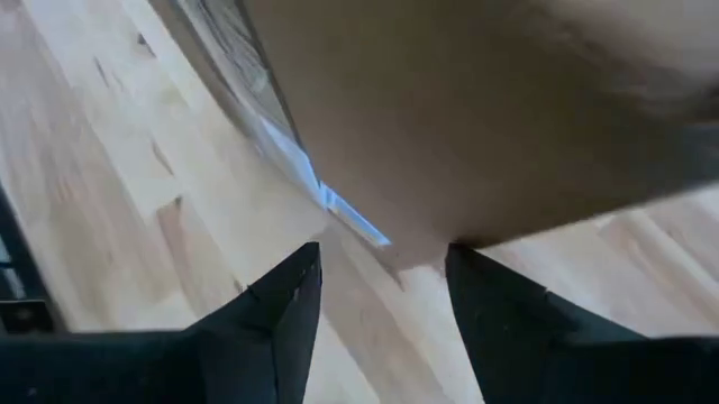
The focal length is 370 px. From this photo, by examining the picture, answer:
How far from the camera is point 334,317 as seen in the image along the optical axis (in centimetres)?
29.3

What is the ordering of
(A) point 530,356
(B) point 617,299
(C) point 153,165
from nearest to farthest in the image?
(A) point 530,356 → (B) point 617,299 → (C) point 153,165

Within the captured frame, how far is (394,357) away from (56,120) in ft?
1.302

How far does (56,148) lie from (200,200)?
16.3 centimetres

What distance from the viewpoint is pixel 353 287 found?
0.298 metres

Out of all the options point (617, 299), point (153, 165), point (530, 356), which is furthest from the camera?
point (153, 165)

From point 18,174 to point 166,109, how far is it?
154mm

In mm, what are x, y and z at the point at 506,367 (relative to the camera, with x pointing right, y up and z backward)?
(29, -33, -71)

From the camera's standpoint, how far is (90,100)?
36.3 cm

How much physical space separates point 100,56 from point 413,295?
0.400 m

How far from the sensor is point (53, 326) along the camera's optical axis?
0.291m

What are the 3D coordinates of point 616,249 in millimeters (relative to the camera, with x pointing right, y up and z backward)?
(210, -38, -292)

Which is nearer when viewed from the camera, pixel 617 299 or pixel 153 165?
pixel 617 299

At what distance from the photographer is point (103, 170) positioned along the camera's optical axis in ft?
1.118

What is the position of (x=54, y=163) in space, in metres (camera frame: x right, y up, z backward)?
(-0.295, 0.038, -0.346)

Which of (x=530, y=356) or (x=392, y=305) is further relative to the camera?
(x=392, y=305)

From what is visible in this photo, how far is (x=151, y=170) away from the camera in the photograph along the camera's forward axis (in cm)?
33.8

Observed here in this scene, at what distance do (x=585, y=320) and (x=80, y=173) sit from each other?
0.416 m

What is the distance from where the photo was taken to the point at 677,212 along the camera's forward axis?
296 millimetres

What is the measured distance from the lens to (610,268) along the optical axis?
0.946 feet

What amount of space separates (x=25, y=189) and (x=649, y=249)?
1.835ft

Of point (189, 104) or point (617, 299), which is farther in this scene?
point (189, 104)

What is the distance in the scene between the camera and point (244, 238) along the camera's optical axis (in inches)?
12.40
